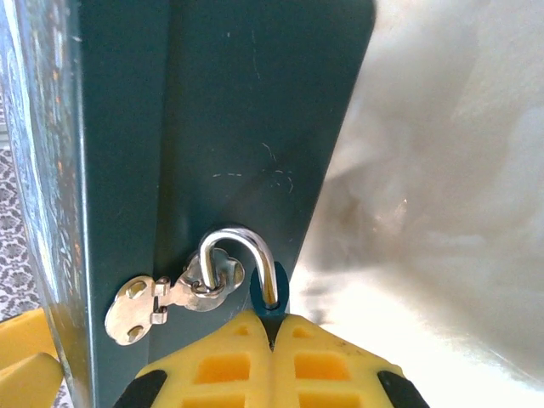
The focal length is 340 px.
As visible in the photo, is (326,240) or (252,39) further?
(326,240)

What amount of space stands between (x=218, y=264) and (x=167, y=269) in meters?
0.01

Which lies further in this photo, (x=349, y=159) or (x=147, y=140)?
(x=349, y=159)

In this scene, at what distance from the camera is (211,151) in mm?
71

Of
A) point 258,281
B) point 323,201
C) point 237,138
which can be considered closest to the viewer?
point 237,138

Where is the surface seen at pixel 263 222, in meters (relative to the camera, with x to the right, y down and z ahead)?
(-0.002, 0.004, 0.097)

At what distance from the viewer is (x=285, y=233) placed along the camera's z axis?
111mm

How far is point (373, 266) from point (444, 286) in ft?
0.07

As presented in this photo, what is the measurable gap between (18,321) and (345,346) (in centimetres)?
22.7

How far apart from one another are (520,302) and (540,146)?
0.04 meters

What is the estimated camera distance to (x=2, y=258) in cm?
66.2

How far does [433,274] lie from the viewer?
3.58 inches

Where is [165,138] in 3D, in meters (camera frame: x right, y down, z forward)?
(-0.020, -0.013, 0.063)

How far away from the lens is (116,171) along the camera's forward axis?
0.06 m

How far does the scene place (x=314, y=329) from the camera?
81 mm

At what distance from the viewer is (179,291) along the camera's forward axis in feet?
0.27

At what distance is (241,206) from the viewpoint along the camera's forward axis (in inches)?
3.40
